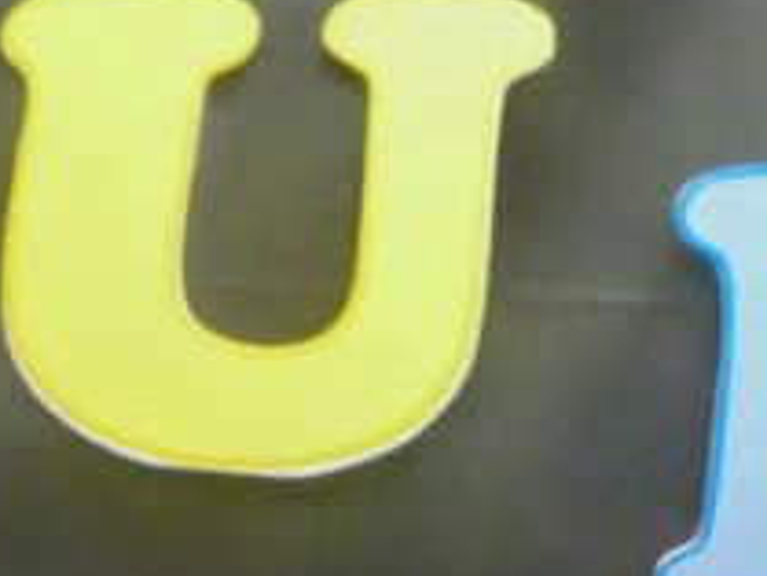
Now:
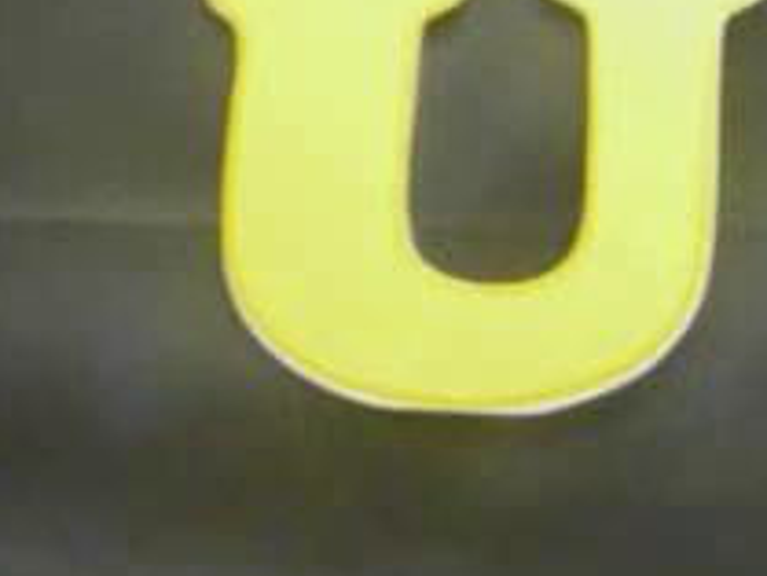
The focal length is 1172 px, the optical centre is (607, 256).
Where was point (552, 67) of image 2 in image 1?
[332, 129]
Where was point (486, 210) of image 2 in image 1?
[258, 271]
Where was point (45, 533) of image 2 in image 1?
out of view
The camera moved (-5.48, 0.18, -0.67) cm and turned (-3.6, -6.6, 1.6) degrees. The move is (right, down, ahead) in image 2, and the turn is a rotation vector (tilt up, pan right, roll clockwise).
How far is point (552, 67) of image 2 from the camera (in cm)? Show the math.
In image 1: (332, 129)
Lens distortion: too large to triangulate
Depth: about 72.7 cm
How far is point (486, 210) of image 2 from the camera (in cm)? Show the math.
In image 1: (258, 271)
Lens distortion: too large to triangulate
Depth: about 72.2 cm
